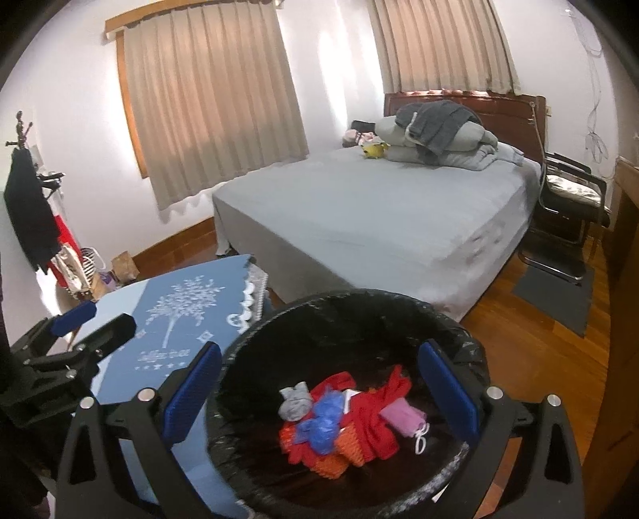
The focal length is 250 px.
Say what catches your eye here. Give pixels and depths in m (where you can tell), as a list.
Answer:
- grey bed [380, 207]: 0.807 m
- wood floor [539, 339]
- small yellow toy [376, 149]: 1.632 m
- black chair [571, 199]

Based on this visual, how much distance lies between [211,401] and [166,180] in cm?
218.4

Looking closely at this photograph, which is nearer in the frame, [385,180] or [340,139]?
[385,180]

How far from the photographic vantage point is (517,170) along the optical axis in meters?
1.05

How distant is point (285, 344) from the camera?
37.7 cm

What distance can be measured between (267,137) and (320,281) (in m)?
2.08

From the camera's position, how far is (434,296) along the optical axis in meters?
0.54

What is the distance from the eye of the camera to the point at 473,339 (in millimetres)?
252

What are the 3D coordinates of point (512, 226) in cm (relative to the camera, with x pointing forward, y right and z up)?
(88.0, 90.0, 21.2)

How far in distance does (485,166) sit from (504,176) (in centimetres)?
16.0

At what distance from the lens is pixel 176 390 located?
0.08m

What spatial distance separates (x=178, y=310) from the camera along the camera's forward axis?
0.46 m

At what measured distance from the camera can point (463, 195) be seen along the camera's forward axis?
0.80 metres

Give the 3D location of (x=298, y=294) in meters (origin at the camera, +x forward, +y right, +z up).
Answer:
(0.910, -0.083, -0.084)

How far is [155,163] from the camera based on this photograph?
1638 millimetres

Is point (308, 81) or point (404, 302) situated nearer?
point (404, 302)

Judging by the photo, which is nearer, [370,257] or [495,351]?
[370,257]

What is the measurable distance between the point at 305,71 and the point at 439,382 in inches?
120.15
